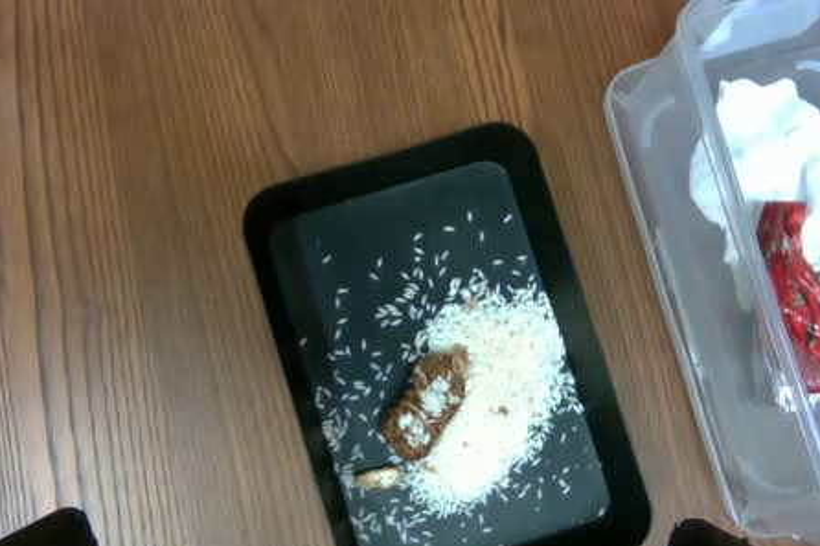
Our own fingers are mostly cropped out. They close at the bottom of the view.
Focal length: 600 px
### In which lateral direction, left or right, does the black tray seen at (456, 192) sit relative to the gripper?
A: left
B: right
B

### What advance is still needed to bring the fingertips level with the black tray?
A: 33.0 cm
B: 16.9 cm
A

